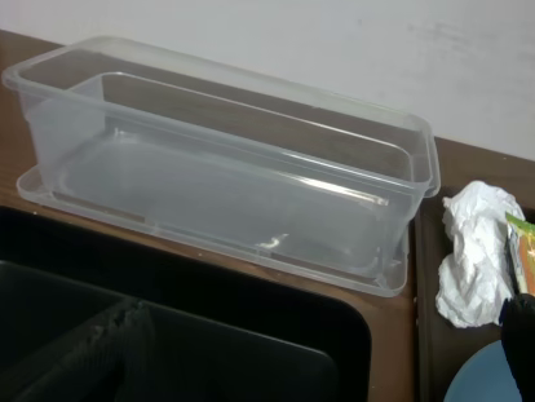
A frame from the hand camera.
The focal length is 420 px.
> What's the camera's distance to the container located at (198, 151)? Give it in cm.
I'd say 30.3 cm.
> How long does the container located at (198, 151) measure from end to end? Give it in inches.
11.6 in end to end.
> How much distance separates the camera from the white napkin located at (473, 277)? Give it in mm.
327 mm.
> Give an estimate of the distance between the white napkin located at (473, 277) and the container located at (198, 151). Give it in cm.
Roughly 23.0 cm in a straight line.
